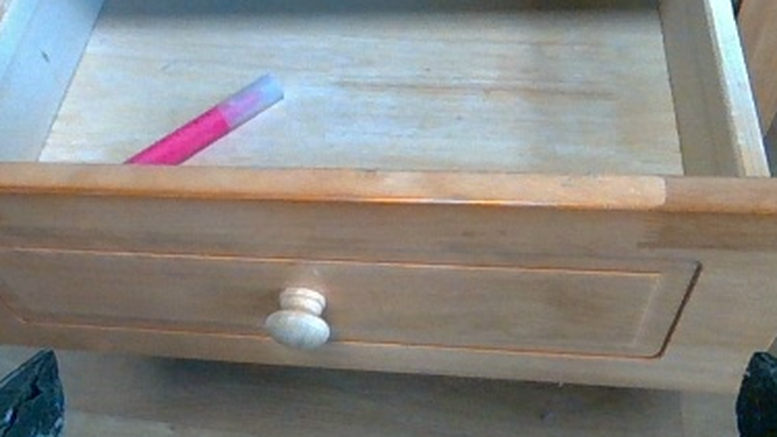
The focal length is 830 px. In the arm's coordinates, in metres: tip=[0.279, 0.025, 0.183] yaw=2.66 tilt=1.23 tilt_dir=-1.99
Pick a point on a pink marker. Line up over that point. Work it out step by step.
Pink marker: at (202, 123)
Spot straight below the gripper: below the image
Error right in the image ≈ -0.105 m
Error up in the image ≈ 0.259 m
Image right, in the arm's axes = (cos(yaw), sin(yaw)) = (cos(2.66), sin(2.66)) = (-0.886, 0.463)
Image up, in the arm's axes = (-sin(yaw), cos(yaw)) = (-0.463, -0.886)
Move = error right · image right + error up · image up = -0.105 · (-0.886, 0.463) + 0.259 · (-0.463, -0.886) = (-0.027, -0.278) m
Goal = tip + move = (0.279, 0.025) + (-0.027, -0.278) = (0.252, -0.253) m
Distance to move = √((-0.027)² + (-0.278)²) = 0.279 m
Lined up before the move (within 0.02 m)? 0.279 ≥ 0.02, so no
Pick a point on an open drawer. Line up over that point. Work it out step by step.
Open drawer: at (483, 282)
Spot straight below the gripper: below the image
Error right in the image ≈ 0.026 m
Error up in the image ≈ 0.125 m
Image right, in the arm's axes = (cos(yaw), sin(yaw)) = (cos(2.66), sin(2.66)) = (-0.886, 0.463)
Image up, in the arm's axes = (-sin(yaw), cos(yaw)) = (-0.463, -0.886)
Move = error right · image right + error up · image up = 0.026 · (-0.886, 0.463) + 0.125 · (-0.463, -0.886) = (-0.081, -0.099) m
Goal = tip + move = (0.279, 0.025) + (-0.081, -0.099) = (0.198, -0.074) m
Distance to move = √((-0.081)² + (-0.099)²) = 0.128 m
Lined up before the move (within 0.02 m)? 0.128 ≥ 0.02, so no
